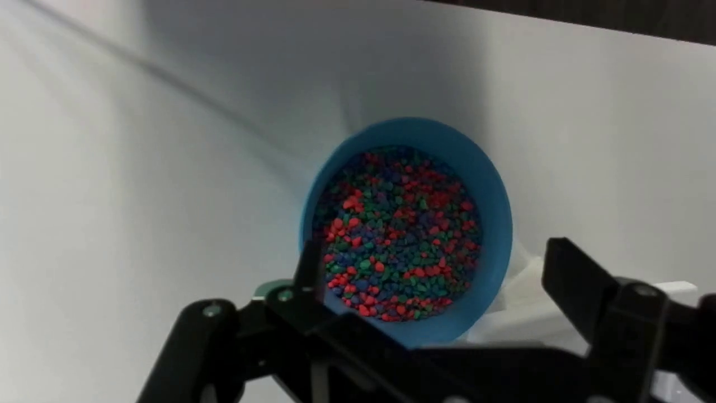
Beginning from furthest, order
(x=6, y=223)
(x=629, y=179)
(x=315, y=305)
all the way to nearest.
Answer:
1. (x=629, y=179)
2. (x=6, y=223)
3. (x=315, y=305)

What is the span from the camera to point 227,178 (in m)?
0.32

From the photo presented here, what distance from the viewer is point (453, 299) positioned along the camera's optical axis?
34.2 centimetres

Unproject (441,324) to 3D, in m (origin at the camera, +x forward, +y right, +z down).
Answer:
(0.330, 0.065, 0.097)

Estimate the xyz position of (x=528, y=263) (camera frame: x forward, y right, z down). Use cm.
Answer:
(41.4, 17.0, 6.0)

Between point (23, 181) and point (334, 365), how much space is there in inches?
11.61

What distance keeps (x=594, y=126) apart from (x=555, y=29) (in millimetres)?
108

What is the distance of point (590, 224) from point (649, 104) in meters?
0.15

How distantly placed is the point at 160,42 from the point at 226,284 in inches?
7.35

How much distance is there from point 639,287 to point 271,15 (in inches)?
12.16

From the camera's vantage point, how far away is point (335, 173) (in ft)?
1.03

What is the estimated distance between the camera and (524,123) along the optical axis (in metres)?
0.41

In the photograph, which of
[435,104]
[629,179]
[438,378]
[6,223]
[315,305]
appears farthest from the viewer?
[629,179]

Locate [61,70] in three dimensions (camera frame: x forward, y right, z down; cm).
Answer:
(28.2, -20.5, -9.2)

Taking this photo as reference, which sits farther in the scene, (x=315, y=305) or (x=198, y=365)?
(x=315, y=305)

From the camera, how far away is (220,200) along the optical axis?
31.8cm

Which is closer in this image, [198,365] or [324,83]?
[198,365]

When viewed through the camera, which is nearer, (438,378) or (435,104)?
(438,378)

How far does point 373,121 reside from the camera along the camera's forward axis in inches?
14.03

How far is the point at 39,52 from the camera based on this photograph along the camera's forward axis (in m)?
0.28

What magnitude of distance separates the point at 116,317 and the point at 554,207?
403 millimetres

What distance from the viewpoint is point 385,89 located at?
35.8 centimetres

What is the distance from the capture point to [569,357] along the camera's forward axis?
3.67 inches
